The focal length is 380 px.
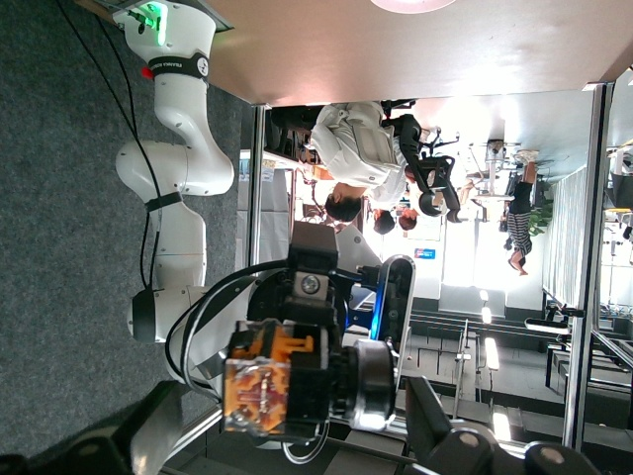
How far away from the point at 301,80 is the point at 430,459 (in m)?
1.27

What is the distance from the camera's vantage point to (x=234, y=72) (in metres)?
1.18

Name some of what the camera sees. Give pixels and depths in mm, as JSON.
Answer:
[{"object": "switch", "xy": [282, 380], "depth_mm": 173}]

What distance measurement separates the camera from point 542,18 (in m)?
0.80

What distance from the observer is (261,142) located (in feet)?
5.02

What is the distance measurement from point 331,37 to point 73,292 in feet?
2.85

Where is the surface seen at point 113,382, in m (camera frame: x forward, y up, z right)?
(1.035, -0.383, -0.562)

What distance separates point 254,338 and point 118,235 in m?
0.96

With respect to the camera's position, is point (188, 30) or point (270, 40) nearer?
point (188, 30)

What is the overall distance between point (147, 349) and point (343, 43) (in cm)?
102.1

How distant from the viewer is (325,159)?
89.20 inches

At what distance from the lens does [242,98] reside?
4.696ft

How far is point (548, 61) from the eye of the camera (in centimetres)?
100.5

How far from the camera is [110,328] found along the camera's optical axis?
100.9 cm

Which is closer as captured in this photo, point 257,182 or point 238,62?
point 238,62

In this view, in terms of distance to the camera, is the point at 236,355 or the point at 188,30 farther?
the point at 188,30

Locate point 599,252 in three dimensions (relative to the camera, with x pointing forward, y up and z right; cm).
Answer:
(120.5, -3.5, 89.0)

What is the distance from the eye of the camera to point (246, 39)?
95.1 centimetres
